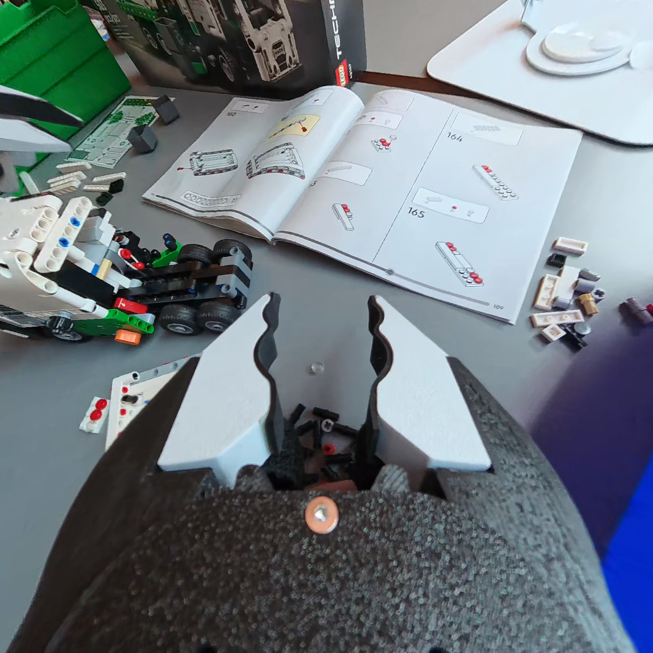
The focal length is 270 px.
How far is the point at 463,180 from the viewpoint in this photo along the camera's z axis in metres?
0.214

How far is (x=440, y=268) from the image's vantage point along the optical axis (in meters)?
0.192

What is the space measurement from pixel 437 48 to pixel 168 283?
37.5cm

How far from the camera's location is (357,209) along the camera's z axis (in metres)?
0.215

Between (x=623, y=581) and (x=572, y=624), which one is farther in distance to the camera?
(x=623, y=581)

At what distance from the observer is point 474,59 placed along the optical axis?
27.1 cm

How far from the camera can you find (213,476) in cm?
6.1

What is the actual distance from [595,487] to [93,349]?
0.353 meters

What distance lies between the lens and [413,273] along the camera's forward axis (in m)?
0.195

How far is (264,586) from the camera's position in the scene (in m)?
0.041

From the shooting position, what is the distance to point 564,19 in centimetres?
25.8

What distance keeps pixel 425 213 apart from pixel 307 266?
0.326ft

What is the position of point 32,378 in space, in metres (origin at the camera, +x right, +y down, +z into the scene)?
(-0.259, 0.045, 0.242)

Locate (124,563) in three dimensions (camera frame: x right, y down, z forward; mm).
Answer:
(-32, 38, 44)

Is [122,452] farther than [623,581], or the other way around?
[623,581]

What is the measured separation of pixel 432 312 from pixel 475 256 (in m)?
0.052

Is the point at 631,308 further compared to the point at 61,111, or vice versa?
the point at 61,111

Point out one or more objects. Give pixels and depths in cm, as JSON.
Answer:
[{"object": "grey table", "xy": [318, 318], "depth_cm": 20.2}]
